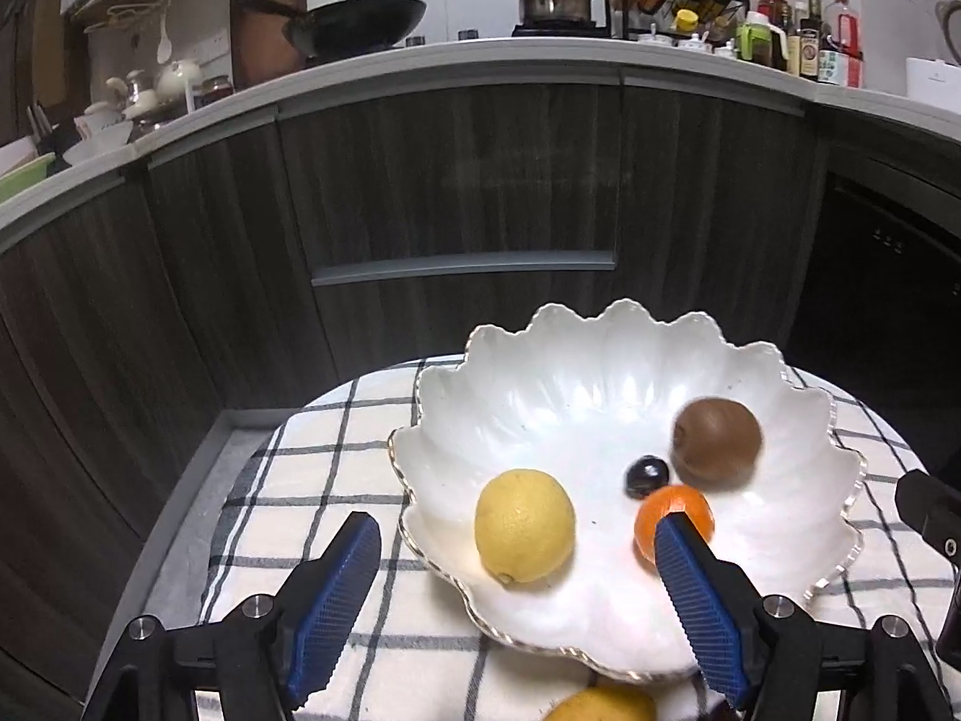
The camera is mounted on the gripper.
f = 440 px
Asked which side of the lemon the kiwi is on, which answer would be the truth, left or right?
right
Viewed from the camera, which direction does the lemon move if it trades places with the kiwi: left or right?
right
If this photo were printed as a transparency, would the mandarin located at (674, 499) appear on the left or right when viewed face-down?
left
